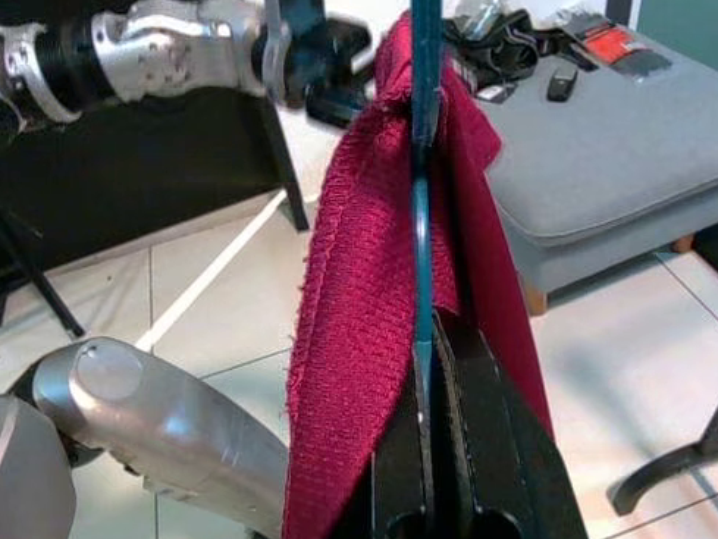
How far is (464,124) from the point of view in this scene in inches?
4.25

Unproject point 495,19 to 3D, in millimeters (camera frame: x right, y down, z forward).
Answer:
(272, -495, 1134)

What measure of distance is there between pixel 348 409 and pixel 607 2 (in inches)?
55.35

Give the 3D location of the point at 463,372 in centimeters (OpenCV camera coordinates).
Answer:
(1.4, 1.4, 7.9)

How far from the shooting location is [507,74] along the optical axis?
3.646 feet

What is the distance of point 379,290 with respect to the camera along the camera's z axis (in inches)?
3.52

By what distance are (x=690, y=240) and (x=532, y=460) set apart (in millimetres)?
1302

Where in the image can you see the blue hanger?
(422,122)

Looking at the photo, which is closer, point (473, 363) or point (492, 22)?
point (473, 363)

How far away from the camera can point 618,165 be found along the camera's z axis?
37.12 inches

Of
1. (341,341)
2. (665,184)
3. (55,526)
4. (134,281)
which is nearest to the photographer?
(341,341)

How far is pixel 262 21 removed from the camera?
0.375 m

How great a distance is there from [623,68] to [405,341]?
1.178 m

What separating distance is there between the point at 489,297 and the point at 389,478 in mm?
57

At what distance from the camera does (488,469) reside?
0.219 ft

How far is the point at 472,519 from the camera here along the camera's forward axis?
2.53 inches

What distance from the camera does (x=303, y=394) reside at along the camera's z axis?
0.086m
